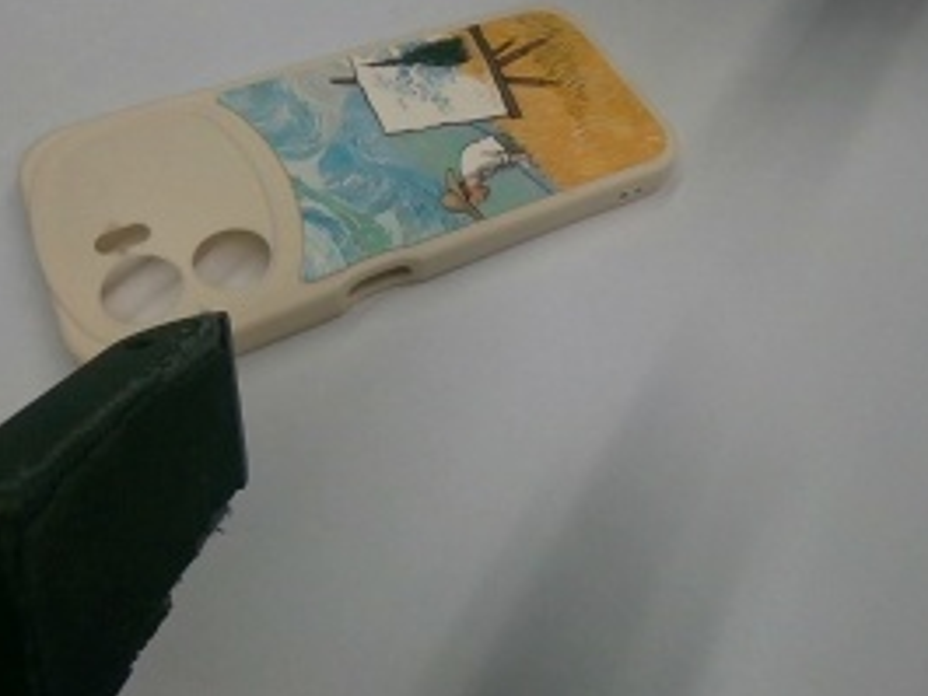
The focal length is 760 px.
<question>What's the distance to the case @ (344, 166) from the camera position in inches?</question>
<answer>approx. 8.2 inches</answer>
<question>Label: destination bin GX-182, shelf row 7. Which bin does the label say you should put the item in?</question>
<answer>GX-182</answer>
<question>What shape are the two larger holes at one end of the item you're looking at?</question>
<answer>Round</answer>
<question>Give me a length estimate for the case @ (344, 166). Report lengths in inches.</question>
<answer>approx. 6.6 inches</answer>
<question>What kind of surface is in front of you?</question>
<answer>It is a plain, smooth, light grey or white surface.</answer>
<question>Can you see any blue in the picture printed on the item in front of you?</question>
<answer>Yes, there is.</answer>
